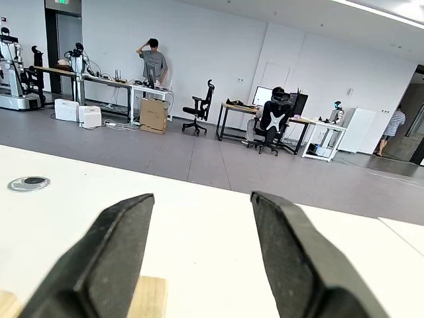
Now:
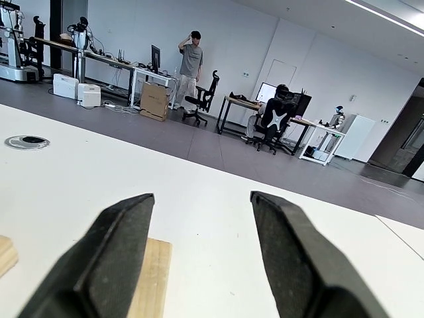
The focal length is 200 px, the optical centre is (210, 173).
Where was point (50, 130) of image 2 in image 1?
[51, 168]
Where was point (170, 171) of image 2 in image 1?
[166, 196]
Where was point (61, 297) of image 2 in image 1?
on the gripper
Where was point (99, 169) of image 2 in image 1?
[96, 204]
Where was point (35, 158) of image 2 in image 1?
[37, 200]
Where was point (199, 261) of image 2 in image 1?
[194, 291]
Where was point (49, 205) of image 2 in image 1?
[50, 247]
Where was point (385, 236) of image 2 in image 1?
[385, 241]
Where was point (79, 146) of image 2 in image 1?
[77, 182]
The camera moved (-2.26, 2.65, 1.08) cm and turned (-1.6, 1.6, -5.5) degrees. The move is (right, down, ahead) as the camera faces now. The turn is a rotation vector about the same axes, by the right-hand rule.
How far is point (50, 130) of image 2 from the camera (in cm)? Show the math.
Match in image 1: (51, 168)
Lens distortion: small
Without the rotation = (51, 168) rotated by (1.6, -1.6, 5.5) degrees = (43, 146)
Shift in y = 146 - 130 = 16 px
Pixels from centre = 146 - 173 = -27 px
Depth = (focal length * move down - pixels from centre * move ahead) / shift = (200 * 2.65 - (-27) * 1.08) / 16 = (530 - (-29.16)) / 16 = 559.16 / 16 = 34.9 cm
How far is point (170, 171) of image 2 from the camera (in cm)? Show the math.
Match in image 1: (166, 196)
Lens distortion: small
Without the rotation = (166, 196) rotated by (1.6, -1.6, 5.5) degrees = (158, 186)
Shift in y = 186 - 171 = 15 px
Pixels from centre = 186 - 173 = 13 px
Depth = (focal length * move down - pixels from centre * move ahead) / shift = (200 * 2.65 - 13 * 1.08) / 15 = (530 - 14.04) / 15 = 515.96 / 15 = 34.4 cm
